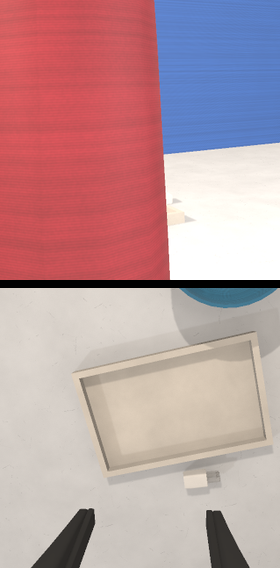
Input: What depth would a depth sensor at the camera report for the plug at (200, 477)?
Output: Relative to the camera, the plug at (200, 477) sits at a depth of 38.3 cm.
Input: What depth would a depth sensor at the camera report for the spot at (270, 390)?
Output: Relative to the camera, the spot at (270, 390) sits at a depth of 35.3 cm.
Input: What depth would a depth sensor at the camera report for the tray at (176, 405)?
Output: Relative to the camera, the tray at (176, 405) sits at a depth of 36.7 cm.
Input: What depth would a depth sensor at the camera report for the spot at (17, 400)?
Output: Relative to the camera, the spot at (17, 400) sits at a depth of 38.8 cm.
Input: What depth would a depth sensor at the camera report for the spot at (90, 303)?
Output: Relative to the camera, the spot at (90, 303) sits at a depth of 34.1 cm.
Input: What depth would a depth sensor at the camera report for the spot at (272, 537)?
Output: Relative to the camera, the spot at (272, 537) sits at a depth of 42.0 cm.
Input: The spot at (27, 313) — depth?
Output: The spot at (27, 313) sits 35.2 cm from the camera.
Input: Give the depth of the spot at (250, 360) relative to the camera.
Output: The camera sees the spot at (250, 360) at a depth of 34.1 cm.
